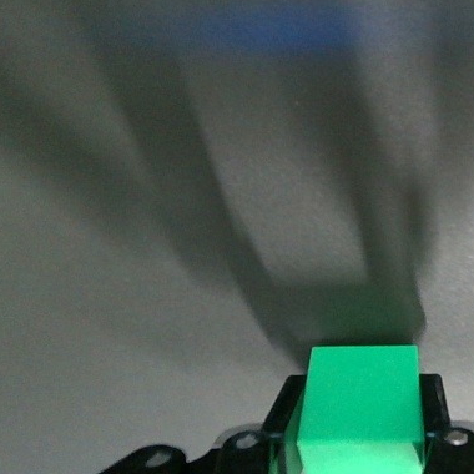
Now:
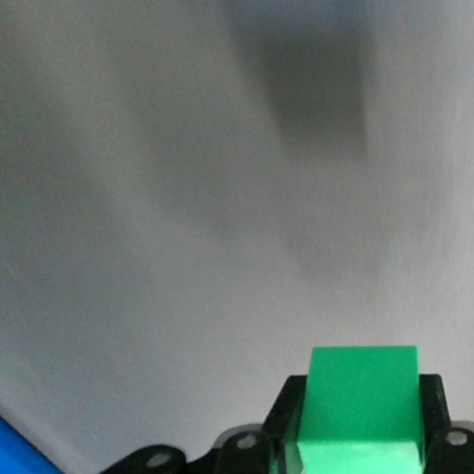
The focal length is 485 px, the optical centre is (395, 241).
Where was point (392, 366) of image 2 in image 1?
moved
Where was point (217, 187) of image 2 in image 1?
out of view
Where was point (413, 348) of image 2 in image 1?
moved
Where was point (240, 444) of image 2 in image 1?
on the gripper
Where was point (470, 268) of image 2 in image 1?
out of view
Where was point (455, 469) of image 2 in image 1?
on the gripper
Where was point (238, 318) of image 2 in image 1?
out of view
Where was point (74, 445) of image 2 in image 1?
out of view
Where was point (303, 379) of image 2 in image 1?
on the gripper
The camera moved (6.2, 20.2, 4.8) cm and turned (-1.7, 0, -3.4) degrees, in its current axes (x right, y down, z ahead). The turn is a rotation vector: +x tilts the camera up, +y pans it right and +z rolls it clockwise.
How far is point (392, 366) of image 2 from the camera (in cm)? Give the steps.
In image 1: it moved, so can't triangulate
Estimated depth ≈ 14.6 cm
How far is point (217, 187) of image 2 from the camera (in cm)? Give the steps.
In image 1: out of view, so can't triangulate
Estimated depth ≈ 22.8 cm
